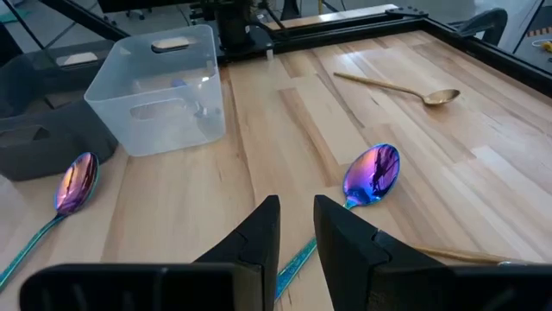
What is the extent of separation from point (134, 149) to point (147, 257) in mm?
140

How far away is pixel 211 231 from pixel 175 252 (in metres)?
0.034

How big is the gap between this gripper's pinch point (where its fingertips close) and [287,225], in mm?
145

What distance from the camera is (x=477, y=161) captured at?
0.937ft

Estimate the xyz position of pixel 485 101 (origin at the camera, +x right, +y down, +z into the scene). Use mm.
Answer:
(277, -73, 363)

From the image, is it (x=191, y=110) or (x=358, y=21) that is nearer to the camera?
(x=191, y=110)

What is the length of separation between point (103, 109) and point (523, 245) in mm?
390

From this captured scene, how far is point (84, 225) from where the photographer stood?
10.52 inches

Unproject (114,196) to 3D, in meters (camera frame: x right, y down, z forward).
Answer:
(-0.168, 0.041, 0.292)

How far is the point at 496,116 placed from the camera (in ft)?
1.112

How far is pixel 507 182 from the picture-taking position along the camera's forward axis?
0.263 metres

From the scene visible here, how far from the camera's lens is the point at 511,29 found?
1698 mm

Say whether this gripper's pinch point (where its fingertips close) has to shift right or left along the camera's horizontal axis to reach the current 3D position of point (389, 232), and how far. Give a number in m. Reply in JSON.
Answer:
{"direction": "right", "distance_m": 0.087}

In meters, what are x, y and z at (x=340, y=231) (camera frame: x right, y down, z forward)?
(0.019, 0.021, 0.080)

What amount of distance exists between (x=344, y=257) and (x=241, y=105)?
13.64 inches

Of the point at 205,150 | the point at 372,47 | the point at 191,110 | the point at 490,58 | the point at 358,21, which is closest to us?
the point at 191,110

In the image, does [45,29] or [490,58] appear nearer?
[490,58]

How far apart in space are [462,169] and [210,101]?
27.3 cm

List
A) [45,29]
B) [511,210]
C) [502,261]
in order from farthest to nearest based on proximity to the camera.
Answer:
1. [45,29]
2. [511,210]
3. [502,261]

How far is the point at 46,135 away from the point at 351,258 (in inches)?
13.22

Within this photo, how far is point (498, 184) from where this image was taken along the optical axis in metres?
0.263

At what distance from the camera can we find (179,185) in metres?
0.296

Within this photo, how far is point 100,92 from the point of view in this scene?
1.030ft

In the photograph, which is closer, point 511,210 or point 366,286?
point 366,286

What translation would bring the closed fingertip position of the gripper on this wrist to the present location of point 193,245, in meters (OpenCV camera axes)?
(-0.080, 0.058, 0.132)

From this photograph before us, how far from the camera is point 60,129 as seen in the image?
0.939 feet

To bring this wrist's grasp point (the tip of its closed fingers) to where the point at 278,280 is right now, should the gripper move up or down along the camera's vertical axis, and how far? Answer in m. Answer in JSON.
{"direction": "down", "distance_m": 0.075}
